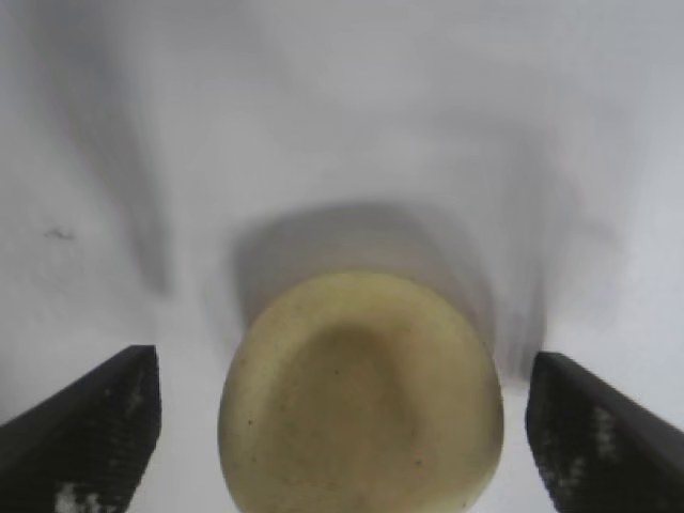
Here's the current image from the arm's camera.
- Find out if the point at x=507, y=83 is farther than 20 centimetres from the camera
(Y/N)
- N
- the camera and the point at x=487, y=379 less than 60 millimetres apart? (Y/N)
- N
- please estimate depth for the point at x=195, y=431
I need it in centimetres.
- The depth is 15.8 centimetres.
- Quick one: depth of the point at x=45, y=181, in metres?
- About 0.139 metres.
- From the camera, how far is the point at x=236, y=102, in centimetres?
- Its depth is about 12.6 centimetres.
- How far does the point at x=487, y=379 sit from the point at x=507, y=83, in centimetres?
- Roughly 6.3 centimetres in a straight line.
